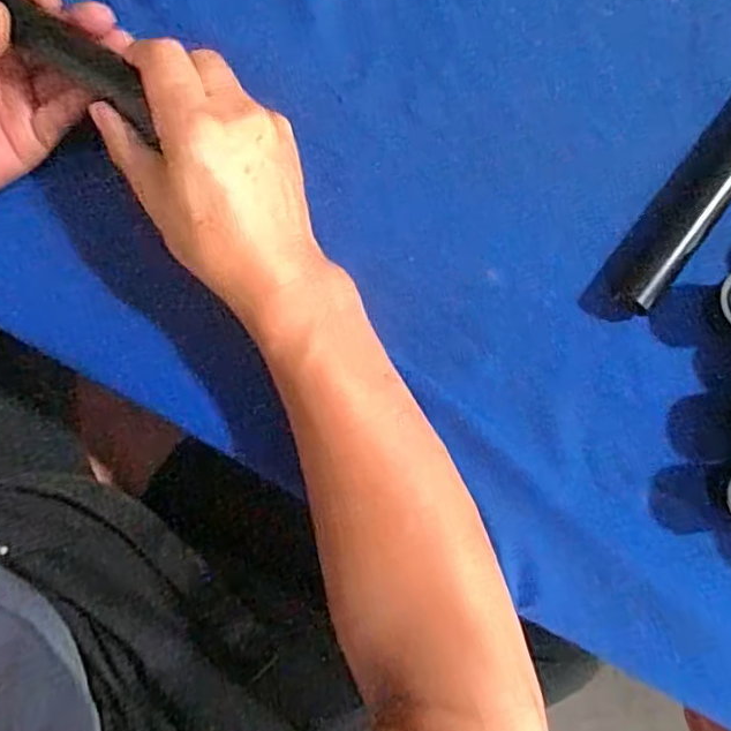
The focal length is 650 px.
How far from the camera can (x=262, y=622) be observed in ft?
1.523

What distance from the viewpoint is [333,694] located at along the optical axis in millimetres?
464

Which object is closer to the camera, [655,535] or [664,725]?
[655,535]

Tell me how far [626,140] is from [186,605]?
0.410 meters

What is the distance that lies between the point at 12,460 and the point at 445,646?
337 mm

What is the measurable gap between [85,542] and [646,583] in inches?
13.89

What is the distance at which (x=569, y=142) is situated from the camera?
37.1cm

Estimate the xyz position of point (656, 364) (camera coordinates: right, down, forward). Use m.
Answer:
(0.164, -0.001, 0.349)

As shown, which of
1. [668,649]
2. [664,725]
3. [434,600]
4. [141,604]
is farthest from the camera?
[664,725]

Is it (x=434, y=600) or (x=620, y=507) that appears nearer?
(x=434, y=600)

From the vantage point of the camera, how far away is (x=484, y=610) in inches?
11.63

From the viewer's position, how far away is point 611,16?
366mm

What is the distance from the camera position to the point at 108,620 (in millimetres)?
456

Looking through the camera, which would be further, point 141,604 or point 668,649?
point 141,604

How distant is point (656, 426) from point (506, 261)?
0.407ft

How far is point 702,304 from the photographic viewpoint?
1.142 feet

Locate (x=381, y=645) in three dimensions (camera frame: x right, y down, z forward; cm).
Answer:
(0.9, 11.8, 29.9)

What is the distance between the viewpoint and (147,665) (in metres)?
0.450

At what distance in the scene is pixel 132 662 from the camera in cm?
44.9

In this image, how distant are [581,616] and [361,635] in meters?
0.124

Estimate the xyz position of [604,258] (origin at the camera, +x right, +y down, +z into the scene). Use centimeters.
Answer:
(14.0, -6.2, 35.8)

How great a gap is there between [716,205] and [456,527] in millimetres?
225

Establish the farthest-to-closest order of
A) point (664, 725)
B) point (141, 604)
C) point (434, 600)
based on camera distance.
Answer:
point (664, 725) → point (141, 604) → point (434, 600)
